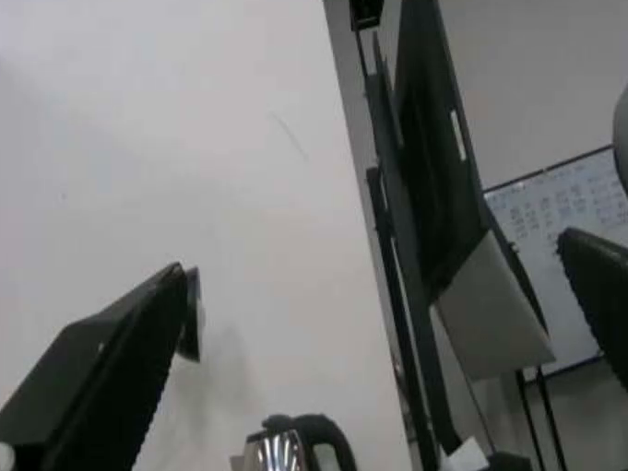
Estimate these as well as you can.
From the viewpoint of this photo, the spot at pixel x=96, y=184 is 1.03 metres away.
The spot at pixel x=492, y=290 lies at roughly 1.83 metres from the camera.
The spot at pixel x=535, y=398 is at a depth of 2.88 metres.
